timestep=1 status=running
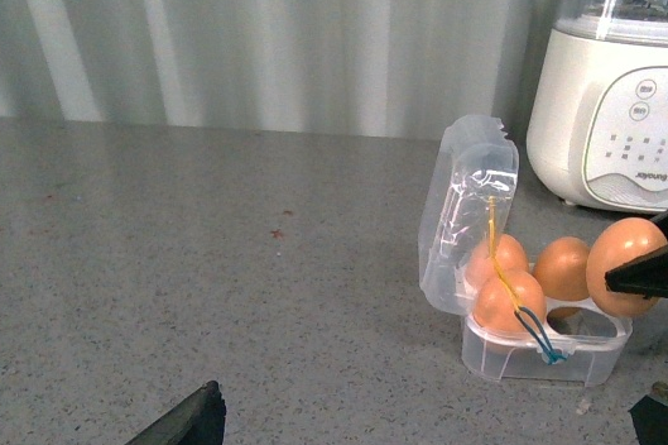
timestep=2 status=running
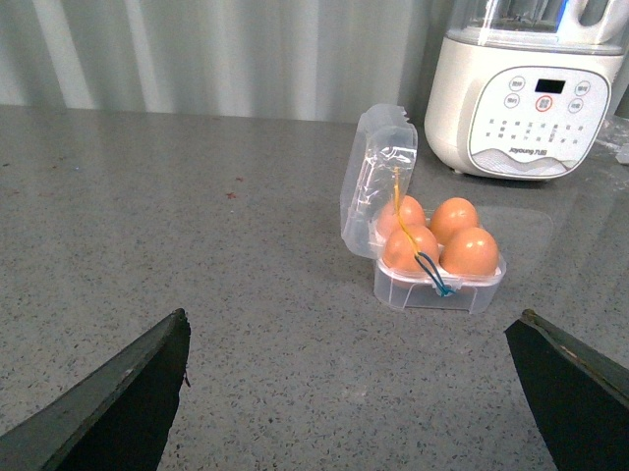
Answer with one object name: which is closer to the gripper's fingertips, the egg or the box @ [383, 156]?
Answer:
box
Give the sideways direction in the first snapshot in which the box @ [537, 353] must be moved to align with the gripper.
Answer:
left
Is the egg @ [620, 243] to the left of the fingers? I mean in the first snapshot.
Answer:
no
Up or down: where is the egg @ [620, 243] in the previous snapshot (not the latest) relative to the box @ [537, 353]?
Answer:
up
